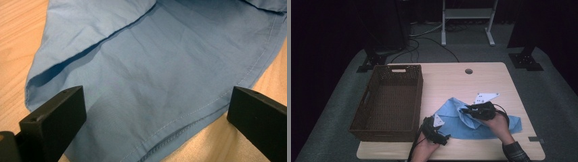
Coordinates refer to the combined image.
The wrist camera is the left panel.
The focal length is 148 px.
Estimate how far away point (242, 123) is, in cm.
7.4
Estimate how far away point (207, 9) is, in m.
0.14
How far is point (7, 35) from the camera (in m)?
0.13
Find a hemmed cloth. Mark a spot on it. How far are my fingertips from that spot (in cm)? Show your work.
Where the fingertips would meet: at (156, 90), depth ≈ 11.4 cm
Hemmed cloth: at (152, 67), depth ≈ 11.1 cm
Forward = object depth − fingertip depth = 11.1 − 11.4 = -0.3 cm
Right of the fingertips ≈ -0.3 cm
Down from the fingertips ≈ -1.7 cm
Straight-line distance = √(forward² + right² + down²) = √((-0.3)² + (-0.3)² + (-1.7)²) = 1.8 cm
